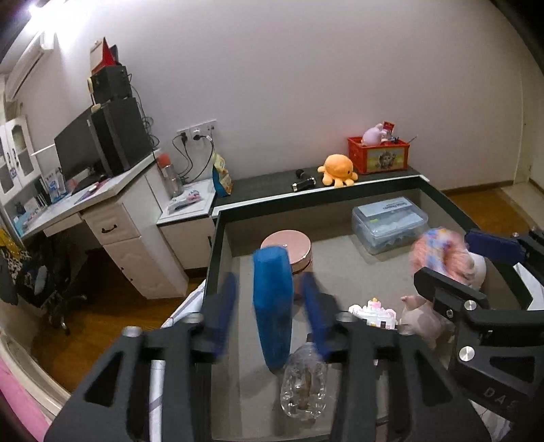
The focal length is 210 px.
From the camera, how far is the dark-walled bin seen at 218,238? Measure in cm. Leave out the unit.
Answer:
21.3
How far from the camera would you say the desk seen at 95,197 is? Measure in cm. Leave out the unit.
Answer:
65.9
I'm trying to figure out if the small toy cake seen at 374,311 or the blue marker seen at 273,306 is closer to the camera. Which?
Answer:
blue marker
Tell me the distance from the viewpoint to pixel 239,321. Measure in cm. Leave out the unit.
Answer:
18.0
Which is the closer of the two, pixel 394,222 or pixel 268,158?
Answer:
pixel 394,222
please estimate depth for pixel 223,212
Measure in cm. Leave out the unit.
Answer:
23.9
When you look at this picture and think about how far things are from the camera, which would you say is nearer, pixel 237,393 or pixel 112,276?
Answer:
pixel 237,393
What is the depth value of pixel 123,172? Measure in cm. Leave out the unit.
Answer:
81.4
